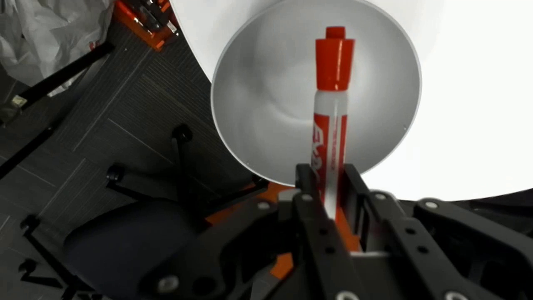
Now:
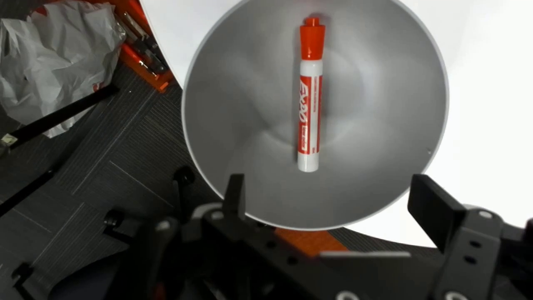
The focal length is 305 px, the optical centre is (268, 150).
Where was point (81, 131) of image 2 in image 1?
[79, 89]
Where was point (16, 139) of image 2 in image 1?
[25, 100]
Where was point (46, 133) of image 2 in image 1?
[48, 93]
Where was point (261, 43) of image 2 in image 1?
[272, 33]
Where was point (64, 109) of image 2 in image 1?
[65, 69]
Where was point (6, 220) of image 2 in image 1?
[9, 175]
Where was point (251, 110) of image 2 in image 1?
[261, 88]
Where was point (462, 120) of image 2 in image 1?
[436, 98]
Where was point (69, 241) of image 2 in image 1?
[73, 195]
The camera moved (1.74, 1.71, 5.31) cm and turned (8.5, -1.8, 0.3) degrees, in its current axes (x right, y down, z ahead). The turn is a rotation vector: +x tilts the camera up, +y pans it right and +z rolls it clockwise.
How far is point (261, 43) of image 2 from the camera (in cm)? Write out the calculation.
Match in image 1: (272, 33)
Lens distortion: small
Corrected for the turn = (272, 33) rotated by (-8.5, 1.8, -0.3) degrees = (281, 82)
Shift in y = 82 - 43 = 39 px
Pixels from centre = 82 - 150 = -68 px
Depth = (focal length · move down - pixels from centre · move ahead) / shift = (305 · 1.71 - (-68) · 5.31) / 39 = (521.55 - (-361.08)) / 39 = 882.63 / 39 = 22.6 cm
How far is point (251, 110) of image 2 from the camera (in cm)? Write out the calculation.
Match in image 1: (261, 88)
Lens distortion: small
Corrected for the turn = (261, 88) rotated by (-8.5, 1.8, -0.3) degrees = (270, 134)
Shift in y = 134 - 110 = 24 px
Pixels from centre = 134 - 150 = -16 px
Depth = (focal length · move down - pixels from centre · move ahead) / shift = (305 · 1.71 - (-16) · 5.31) / 24 = (521.55 - (-84.96)) / 24 = 606.51 / 24 = 25.3 cm
